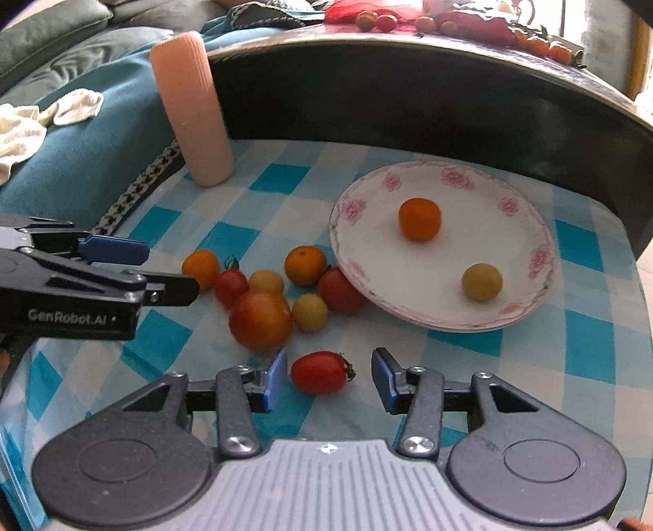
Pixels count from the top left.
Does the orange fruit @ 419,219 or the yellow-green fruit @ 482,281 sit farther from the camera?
orange fruit

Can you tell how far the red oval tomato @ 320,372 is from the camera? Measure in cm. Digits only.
14.5

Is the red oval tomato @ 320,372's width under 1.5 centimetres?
No.

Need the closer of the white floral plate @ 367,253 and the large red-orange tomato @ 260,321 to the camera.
large red-orange tomato

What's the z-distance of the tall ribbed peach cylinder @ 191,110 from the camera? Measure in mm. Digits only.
251

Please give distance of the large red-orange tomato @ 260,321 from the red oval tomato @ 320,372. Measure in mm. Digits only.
57

